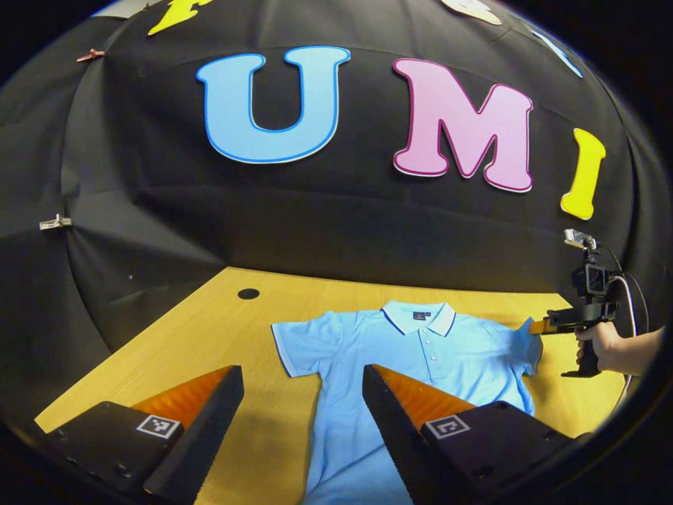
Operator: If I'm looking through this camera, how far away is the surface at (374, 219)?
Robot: Roughly 522 millimeters from the viewpoint.
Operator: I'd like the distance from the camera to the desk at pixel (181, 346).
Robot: Maybe 342 millimeters.
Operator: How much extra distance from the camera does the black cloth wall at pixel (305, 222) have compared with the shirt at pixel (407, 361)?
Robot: Close to 187 millimeters.
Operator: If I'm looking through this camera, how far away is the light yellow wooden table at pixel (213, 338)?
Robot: Somewhere near 379 millimeters.
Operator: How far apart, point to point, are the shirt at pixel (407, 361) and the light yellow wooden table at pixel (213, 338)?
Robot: Just about 331 millimeters.
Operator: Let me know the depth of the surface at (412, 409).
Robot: I'd estimate 91 millimeters.
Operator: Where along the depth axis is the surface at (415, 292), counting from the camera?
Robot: The depth is 590 millimeters.
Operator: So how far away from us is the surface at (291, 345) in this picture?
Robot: About 391 millimeters.
